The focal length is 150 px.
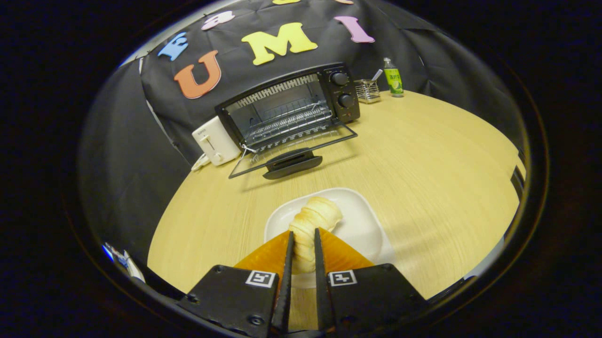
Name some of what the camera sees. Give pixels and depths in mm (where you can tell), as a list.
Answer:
- pale twisted bread roll (314, 219): 150 mm
- black toaster oven (287, 110): 494 mm
- small wire basket (367, 90)
- green bottle (392, 78): 378 mm
- white pop-up toaster (215, 141): 399 mm
- white square plate (357, 220): 168 mm

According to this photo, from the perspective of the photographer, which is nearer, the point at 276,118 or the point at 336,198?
the point at 336,198

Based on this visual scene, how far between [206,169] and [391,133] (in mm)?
646

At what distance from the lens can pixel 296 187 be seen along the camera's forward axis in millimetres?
264

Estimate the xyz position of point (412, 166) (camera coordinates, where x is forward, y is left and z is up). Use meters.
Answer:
(0.197, -0.167, 0.015)

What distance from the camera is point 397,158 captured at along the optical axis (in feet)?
0.732

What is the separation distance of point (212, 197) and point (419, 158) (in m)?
0.464

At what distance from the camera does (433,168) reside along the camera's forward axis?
17.5cm

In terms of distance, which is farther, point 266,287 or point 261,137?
point 261,137

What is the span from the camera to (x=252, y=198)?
284mm

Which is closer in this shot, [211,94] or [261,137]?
[261,137]

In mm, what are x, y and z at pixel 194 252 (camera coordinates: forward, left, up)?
(212, 226, -183)

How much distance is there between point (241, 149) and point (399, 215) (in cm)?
38.5

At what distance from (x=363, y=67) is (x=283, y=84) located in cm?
61.8

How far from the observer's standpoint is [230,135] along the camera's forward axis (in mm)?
353

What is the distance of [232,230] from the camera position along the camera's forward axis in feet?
0.763

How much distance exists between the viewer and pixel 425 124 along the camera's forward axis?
0.257m

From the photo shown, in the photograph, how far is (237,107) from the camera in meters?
0.316
